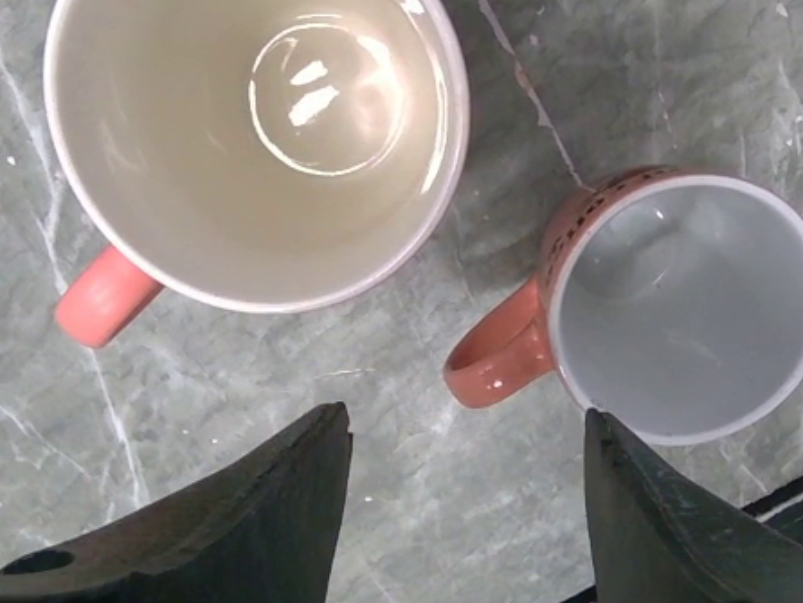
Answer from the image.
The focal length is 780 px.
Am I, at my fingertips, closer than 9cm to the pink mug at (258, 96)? no
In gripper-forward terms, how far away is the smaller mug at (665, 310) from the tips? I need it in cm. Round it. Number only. 9
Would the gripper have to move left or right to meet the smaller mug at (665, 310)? right
